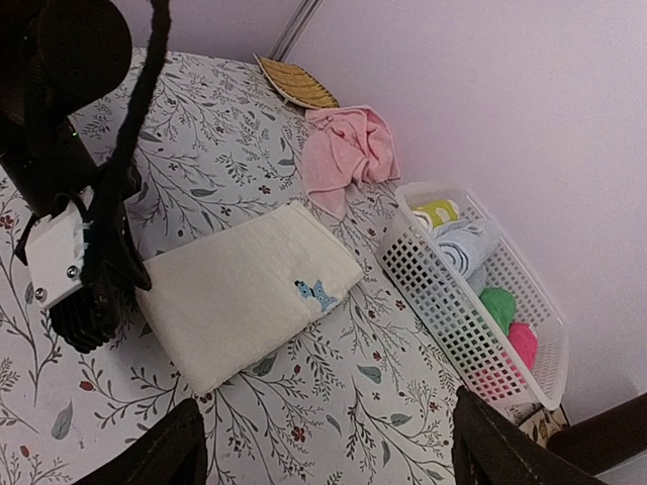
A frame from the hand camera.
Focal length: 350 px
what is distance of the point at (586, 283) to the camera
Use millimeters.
Around 465 mm
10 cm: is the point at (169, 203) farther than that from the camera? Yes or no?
Yes
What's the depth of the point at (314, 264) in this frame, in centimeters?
Around 38.6 cm
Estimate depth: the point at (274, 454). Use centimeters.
Around 23.8 cm
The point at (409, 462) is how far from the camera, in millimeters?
Around 295 mm
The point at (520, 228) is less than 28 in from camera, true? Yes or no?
Yes
